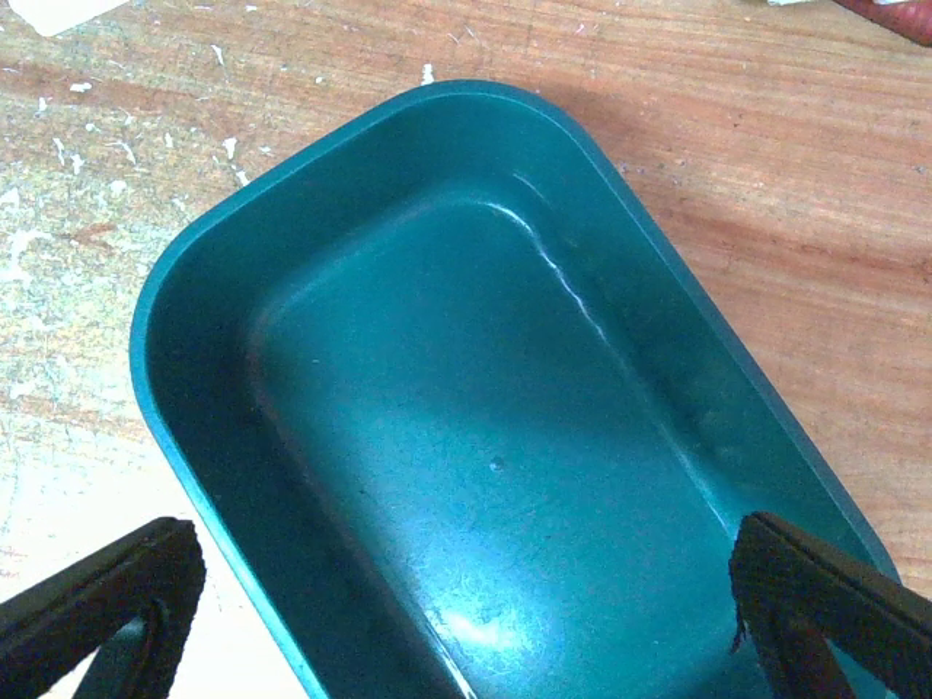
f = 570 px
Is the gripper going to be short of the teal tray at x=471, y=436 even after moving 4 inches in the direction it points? Yes.
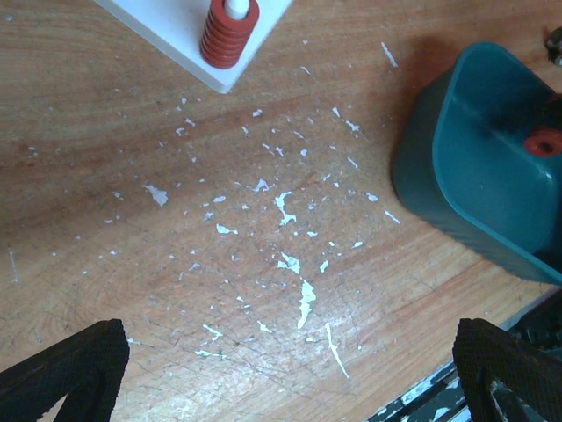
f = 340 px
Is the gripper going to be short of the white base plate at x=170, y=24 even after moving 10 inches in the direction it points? No.
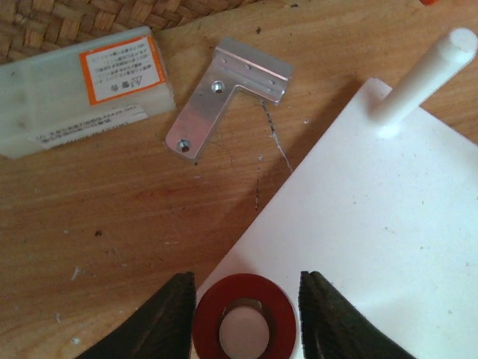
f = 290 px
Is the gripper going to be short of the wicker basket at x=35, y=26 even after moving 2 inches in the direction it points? Yes.
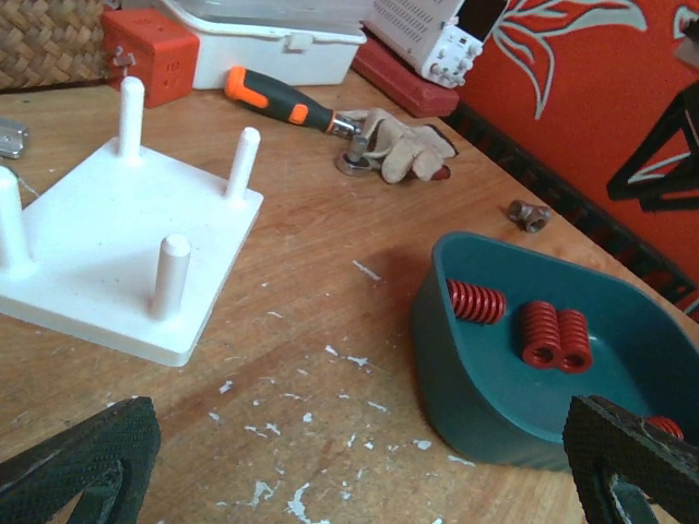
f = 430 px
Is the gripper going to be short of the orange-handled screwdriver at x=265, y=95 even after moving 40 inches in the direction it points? No.
